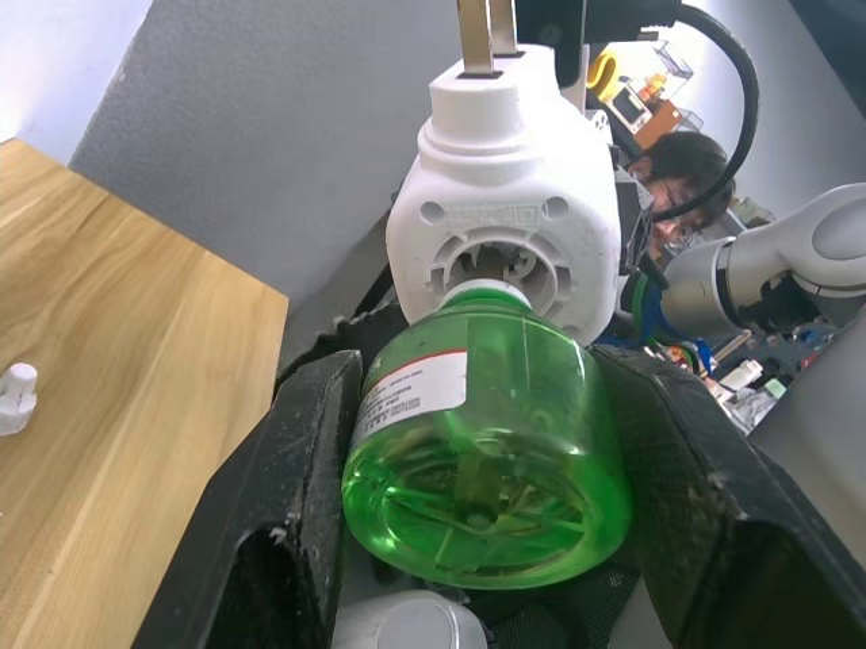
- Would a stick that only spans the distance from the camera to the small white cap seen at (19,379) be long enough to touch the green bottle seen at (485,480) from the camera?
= yes
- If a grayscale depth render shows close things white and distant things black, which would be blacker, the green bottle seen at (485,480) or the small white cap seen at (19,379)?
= the small white cap
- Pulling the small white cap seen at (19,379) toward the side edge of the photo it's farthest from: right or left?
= right
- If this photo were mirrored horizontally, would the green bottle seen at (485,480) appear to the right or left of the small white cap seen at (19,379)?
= left
